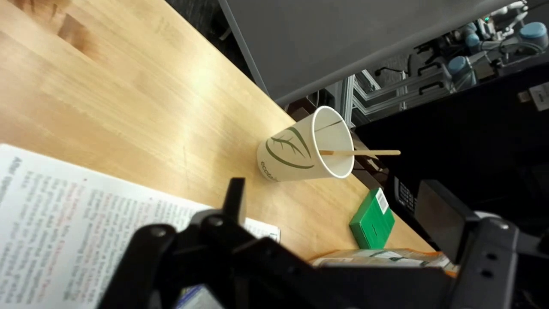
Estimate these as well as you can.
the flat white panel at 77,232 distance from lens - 256 mm.
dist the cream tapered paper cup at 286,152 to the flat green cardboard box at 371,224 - 276 mm.
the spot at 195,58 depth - 396 mm.
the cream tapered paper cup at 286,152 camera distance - 381 mm.
